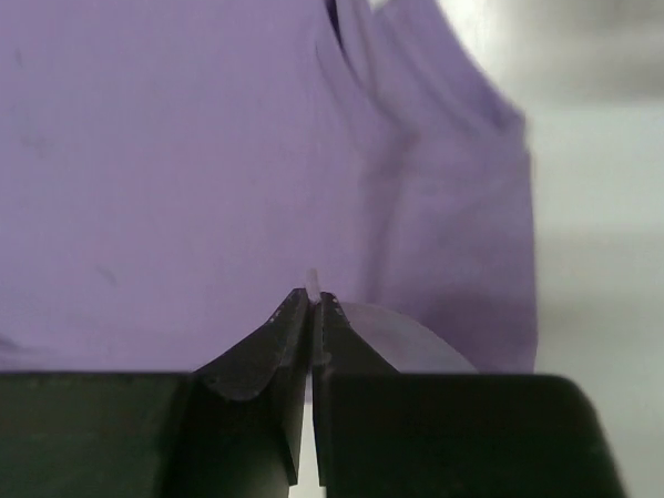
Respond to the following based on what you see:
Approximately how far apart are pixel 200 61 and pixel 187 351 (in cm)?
19.4

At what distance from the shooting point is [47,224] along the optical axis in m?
0.33

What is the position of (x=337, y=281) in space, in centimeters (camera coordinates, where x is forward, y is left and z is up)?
(23.3, -0.3, -1.7)

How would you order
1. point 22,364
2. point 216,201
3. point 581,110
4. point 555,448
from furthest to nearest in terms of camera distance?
1. point 22,364
2. point 216,201
3. point 581,110
4. point 555,448

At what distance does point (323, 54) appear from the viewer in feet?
0.78

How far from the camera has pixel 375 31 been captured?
22.6 centimetres

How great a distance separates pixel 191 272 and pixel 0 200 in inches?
7.23

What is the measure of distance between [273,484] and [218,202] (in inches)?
8.83

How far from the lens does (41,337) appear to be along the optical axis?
0.36 metres

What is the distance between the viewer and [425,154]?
0.23 metres

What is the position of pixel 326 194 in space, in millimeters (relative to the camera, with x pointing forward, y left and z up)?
(234, 3, 29)

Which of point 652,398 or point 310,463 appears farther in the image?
point 310,463

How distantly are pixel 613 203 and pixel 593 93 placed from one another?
0.05 meters

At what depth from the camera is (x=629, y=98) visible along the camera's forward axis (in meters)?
0.20

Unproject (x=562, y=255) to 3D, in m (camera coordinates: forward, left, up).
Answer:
(0.221, -0.118, -0.003)

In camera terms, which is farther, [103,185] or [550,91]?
[103,185]

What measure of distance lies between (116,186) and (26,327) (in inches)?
6.79

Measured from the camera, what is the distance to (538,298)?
0.744 feet

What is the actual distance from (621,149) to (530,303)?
8.4cm

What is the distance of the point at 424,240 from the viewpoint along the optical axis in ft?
0.71

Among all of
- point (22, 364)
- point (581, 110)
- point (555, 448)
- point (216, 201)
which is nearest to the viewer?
point (555, 448)

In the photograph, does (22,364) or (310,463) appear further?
(22,364)

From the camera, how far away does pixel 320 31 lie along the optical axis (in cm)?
23.4
